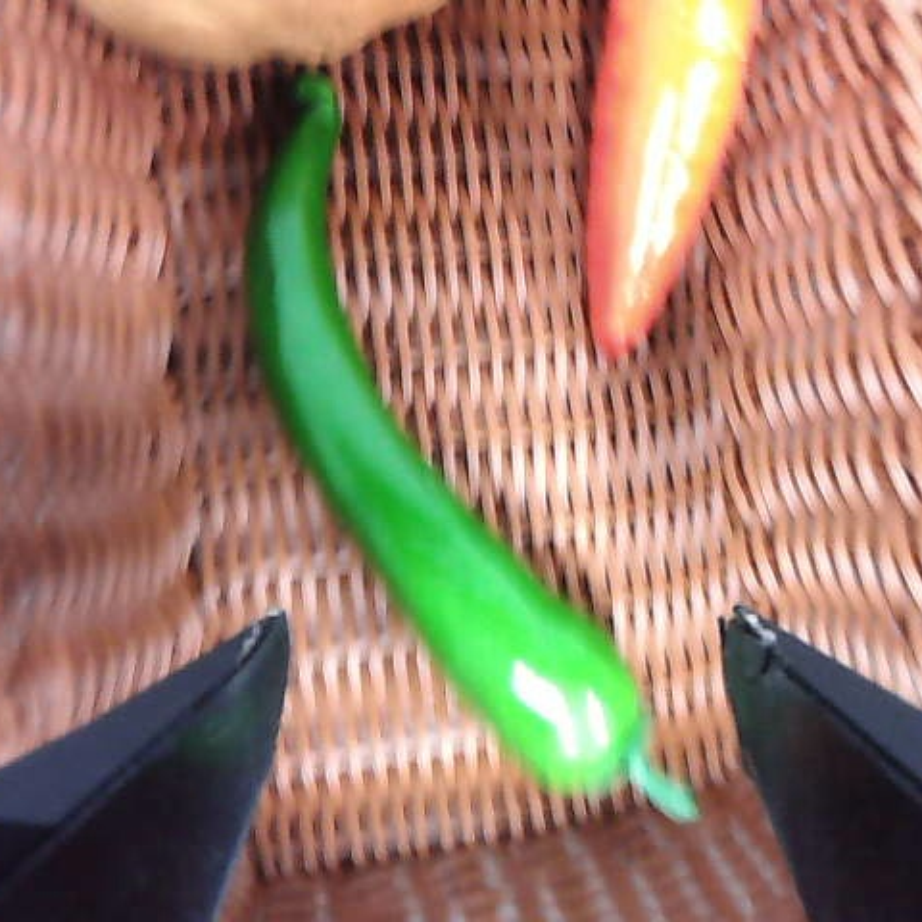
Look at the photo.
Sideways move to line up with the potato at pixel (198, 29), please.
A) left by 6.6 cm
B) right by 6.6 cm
A)

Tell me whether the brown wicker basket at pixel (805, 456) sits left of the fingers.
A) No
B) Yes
A)

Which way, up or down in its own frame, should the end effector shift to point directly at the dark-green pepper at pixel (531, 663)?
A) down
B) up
A)

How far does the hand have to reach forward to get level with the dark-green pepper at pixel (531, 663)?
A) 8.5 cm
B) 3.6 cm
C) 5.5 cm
B)

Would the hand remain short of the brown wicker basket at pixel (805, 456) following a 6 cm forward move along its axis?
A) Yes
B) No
A)

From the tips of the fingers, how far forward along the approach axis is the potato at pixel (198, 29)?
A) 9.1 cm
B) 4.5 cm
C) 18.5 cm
A)

